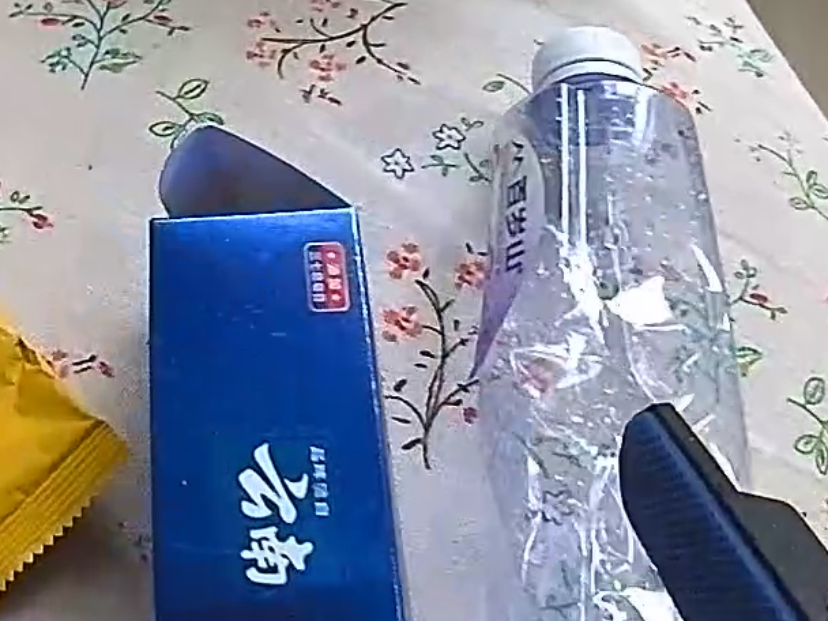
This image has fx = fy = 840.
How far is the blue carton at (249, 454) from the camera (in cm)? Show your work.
Actual size ≈ 3.9 cm
Opposite edges: (151, 462), (386, 444)
Apparent size = √((386 − 151)² + (462 − 444)²) = 236 px
Distance from the camera = focal length × actual size / apparent size = 840 × 3.9 / 236 = 13.9 cm
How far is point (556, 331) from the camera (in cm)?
16.5
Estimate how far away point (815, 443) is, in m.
0.192
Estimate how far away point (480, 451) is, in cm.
19.1
